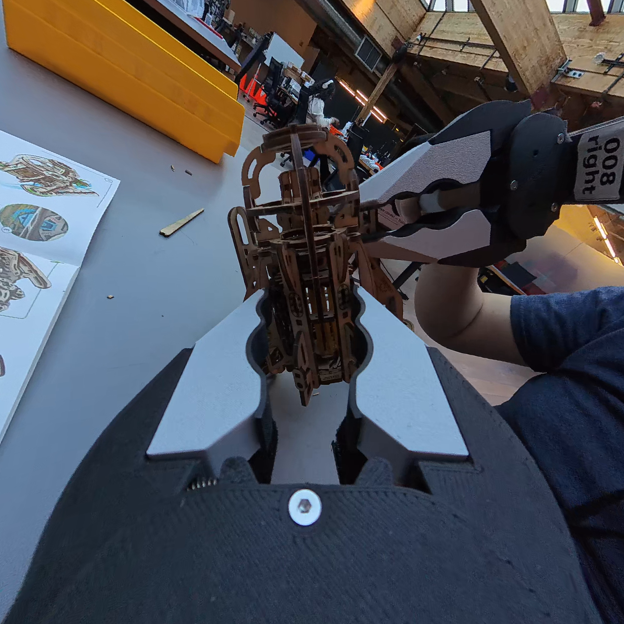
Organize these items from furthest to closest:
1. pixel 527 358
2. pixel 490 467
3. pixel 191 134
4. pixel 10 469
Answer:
pixel 191 134 → pixel 527 358 → pixel 10 469 → pixel 490 467

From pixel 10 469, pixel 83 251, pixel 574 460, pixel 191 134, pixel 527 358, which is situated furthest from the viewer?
pixel 191 134

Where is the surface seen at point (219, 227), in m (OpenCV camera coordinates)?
(-0.114, -0.105, 0.343)

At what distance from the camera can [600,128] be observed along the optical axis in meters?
0.157

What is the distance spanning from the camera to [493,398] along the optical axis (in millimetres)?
2179

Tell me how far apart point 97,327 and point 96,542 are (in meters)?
0.158

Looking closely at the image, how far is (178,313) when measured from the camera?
0.216 metres

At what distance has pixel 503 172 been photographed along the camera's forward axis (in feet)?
0.552

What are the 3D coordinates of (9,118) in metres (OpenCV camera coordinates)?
(-0.280, -0.180, 0.258)

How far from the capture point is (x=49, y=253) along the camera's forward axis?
184 mm

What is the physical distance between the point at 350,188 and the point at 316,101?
4272 millimetres

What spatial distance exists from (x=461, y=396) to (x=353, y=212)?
97 millimetres

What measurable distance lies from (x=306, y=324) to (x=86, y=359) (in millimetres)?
127

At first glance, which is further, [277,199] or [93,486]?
[277,199]

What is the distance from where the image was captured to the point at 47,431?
12.7 centimetres

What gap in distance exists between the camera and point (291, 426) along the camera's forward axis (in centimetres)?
20.5

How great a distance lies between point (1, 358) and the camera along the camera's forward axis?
12.9 centimetres

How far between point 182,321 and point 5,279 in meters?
0.095

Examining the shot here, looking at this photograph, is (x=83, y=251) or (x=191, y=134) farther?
(x=191, y=134)

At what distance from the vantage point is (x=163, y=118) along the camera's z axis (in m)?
0.423

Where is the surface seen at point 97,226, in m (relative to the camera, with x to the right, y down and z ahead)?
(-0.177, -0.071, 0.230)

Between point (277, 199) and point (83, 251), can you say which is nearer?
point (83, 251)

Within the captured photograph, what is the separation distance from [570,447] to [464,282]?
0.198 metres
